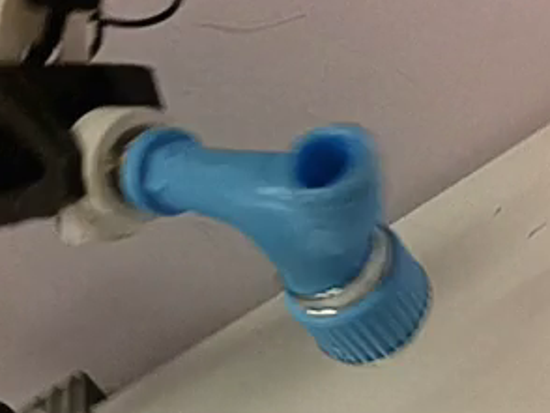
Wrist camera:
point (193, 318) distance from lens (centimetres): 74.3
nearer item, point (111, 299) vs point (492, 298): point (492, 298)
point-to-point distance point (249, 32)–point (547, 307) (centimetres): 38.9
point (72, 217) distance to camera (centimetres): 22.0
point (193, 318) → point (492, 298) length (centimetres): 35.6
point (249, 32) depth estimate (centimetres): 64.3
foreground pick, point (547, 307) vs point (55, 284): point (547, 307)
